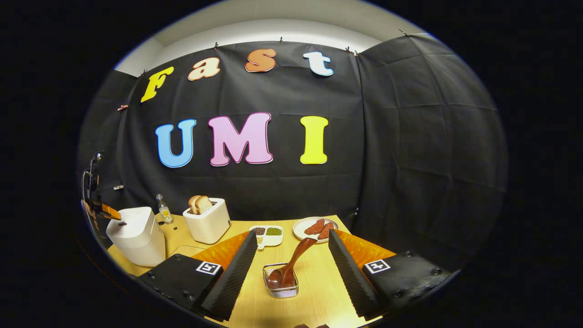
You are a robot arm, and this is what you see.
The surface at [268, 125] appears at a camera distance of 0.763 m.
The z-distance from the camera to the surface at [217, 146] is 0.714 m.
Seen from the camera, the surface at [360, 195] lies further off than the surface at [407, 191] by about 0.369 m.
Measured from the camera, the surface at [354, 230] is 0.956 m away.
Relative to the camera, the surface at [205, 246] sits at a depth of 0.447 m.
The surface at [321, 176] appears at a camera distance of 0.878 m.
